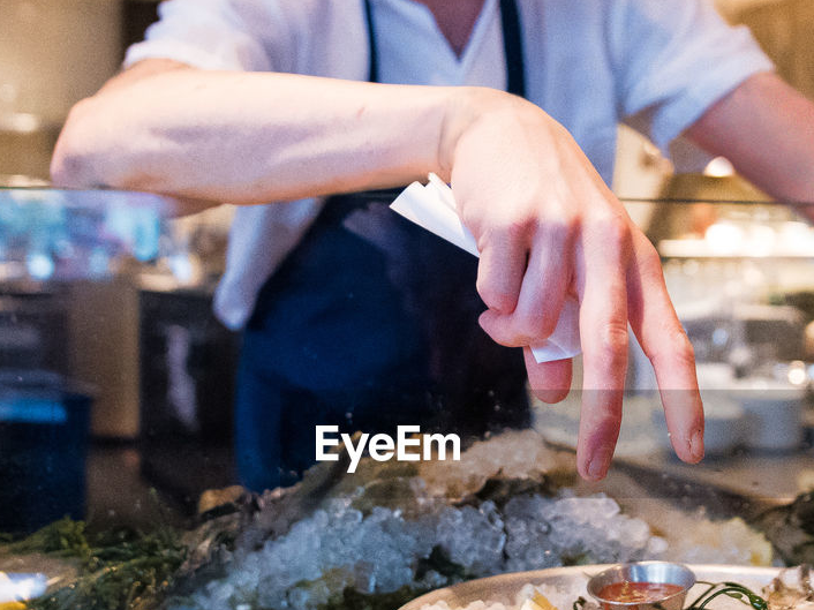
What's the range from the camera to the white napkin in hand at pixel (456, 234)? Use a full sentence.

The camera sees the white napkin in hand at pixel (456, 234) at a depth of 79.6 centimetres.

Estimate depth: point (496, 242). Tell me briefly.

The camera sees point (496, 242) at a depth of 74.7 centimetres.

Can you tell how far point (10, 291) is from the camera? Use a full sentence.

In this image, the depth of point (10, 291) is roughly 91.3 centimetres.

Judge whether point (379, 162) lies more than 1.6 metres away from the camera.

No

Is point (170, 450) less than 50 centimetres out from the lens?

No

